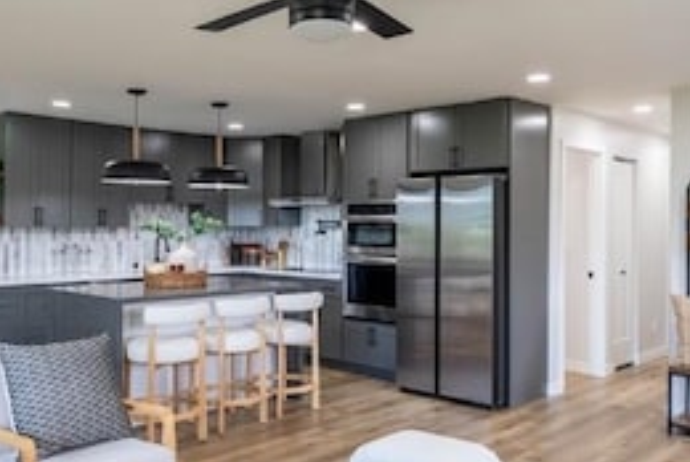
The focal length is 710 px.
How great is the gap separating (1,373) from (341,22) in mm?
2064

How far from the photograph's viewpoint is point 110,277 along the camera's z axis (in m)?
7.31

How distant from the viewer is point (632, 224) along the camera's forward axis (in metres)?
7.39

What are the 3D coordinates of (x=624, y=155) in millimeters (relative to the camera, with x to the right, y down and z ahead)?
(2828, -765, 7218)

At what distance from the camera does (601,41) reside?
397 centimetres

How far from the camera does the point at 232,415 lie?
5280 mm

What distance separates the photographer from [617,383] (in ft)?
21.3

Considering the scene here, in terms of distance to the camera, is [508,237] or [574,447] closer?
[574,447]

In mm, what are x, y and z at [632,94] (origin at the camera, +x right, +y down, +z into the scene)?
(2253, -1071, 5588)

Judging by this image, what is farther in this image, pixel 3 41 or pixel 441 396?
pixel 441 396

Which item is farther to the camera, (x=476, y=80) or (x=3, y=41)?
(x=476, y=80)

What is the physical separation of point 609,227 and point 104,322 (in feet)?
15.7

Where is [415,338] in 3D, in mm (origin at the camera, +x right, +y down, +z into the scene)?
(601, 929, 6122)

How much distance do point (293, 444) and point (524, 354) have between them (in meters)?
2.19

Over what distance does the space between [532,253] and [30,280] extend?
4.58 meters

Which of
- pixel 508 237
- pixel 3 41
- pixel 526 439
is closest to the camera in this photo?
pixel 3 41

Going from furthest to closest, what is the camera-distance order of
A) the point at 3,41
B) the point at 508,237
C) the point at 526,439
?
the point at 508,237, the point at 526,439, the point at 3,41

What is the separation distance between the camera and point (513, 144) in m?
5.66

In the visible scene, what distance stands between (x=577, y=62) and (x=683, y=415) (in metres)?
2.59

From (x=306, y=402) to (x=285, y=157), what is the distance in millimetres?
3310

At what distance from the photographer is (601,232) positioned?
22.7 feet

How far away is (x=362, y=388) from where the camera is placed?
20.5 ft

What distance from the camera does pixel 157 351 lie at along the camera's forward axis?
15.2ft
